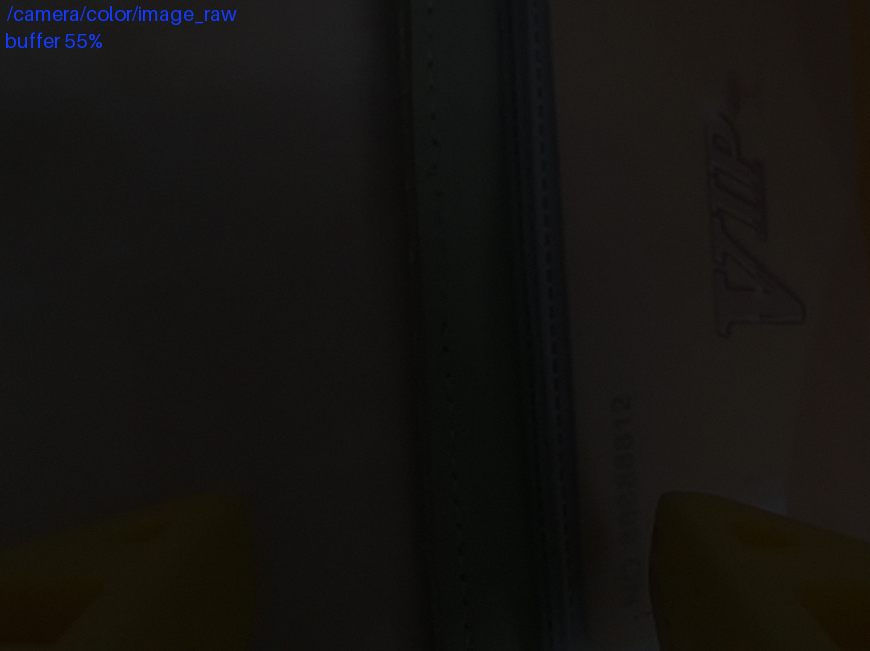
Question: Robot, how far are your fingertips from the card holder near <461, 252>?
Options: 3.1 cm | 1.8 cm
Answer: 3.1 cm

